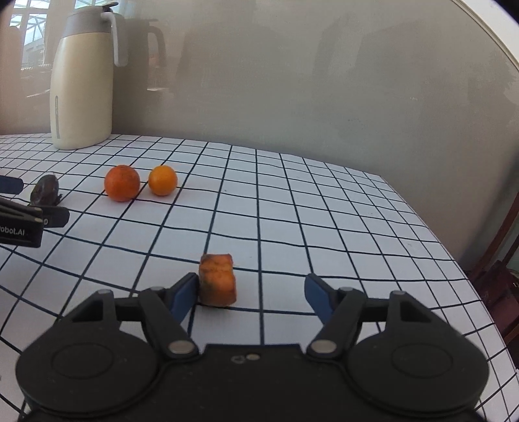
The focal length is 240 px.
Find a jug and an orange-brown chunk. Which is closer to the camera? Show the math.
Jug: pixel (81, 80), depth ~ 27.8 cm
Orange-brown chunk: pixel (217, 277), depth ~ 13.2 cm
Depths: 13.2 < 27.8
Closer: orange-brown chunk
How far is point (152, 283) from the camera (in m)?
0.166
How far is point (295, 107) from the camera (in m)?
0.435
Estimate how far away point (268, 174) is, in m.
0.367
